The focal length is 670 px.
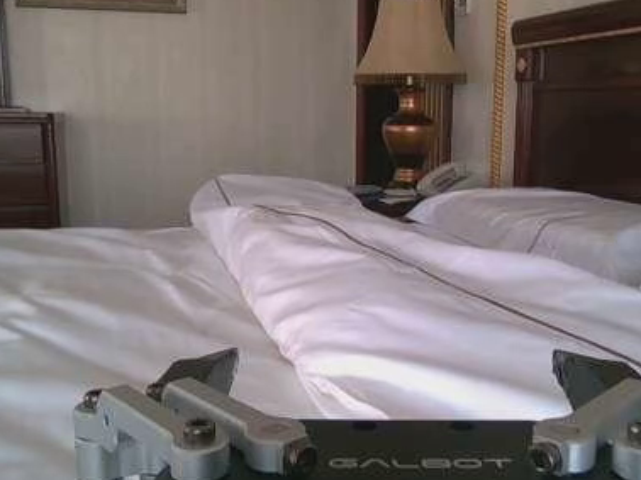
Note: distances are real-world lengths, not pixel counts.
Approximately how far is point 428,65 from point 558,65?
557 millimetres

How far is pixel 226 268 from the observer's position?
1210 mm

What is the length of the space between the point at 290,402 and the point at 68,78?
3.124m

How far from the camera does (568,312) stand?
0.587 meters

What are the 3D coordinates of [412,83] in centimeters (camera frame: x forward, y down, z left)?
(250.6, -59.9, -35.6)

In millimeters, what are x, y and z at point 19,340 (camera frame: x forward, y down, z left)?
(836, 121, 364)

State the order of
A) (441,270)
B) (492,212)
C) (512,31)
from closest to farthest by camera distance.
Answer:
(441,270), (492,212), (512,31)

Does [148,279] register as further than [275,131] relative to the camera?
No

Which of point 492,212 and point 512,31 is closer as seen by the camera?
point 492,212

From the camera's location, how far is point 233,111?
361.1 centimetres

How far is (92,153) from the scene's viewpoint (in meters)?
3.461

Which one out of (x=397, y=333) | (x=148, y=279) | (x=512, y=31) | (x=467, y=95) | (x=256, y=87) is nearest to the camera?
(x=397, y=333)

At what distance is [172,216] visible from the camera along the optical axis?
11.919 feet

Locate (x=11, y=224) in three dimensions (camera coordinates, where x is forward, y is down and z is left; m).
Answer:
(2.972, -0.070, 1.339)

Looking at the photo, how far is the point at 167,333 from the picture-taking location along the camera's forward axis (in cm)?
85.0

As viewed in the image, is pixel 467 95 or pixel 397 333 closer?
pixel 397 333

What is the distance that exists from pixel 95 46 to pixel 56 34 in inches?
7.28

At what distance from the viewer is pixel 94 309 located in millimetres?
918

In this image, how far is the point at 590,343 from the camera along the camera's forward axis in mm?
523

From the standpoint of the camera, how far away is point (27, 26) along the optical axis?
10.724ft

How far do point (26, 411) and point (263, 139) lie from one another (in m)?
3.109

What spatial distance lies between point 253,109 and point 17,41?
1.190m

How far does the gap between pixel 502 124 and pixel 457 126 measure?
0.359 meters
